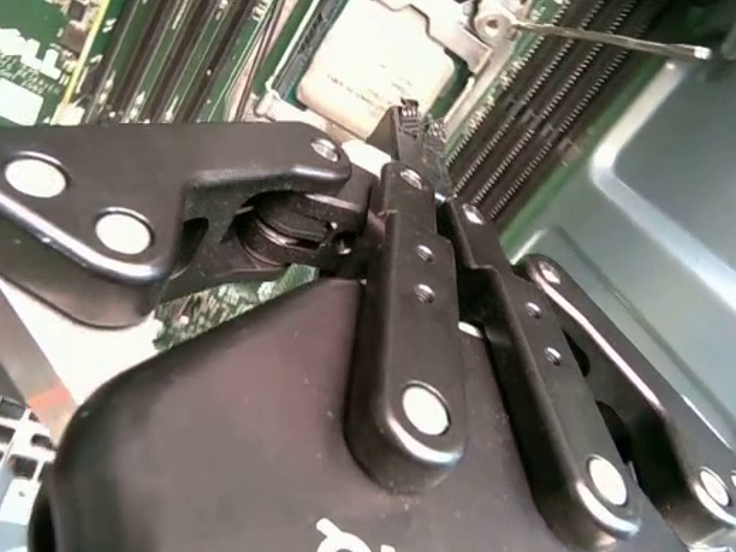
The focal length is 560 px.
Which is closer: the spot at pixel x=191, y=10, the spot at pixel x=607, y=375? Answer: The spot at pixel x=607, y=375
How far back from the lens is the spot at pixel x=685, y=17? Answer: Approx. 19 cm
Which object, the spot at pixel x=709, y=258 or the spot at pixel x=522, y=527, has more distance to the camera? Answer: The spot at pixel x=709, y=258
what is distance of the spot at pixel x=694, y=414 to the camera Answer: Approx. 11 cm
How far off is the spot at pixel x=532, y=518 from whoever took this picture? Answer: Approx. 7 cm
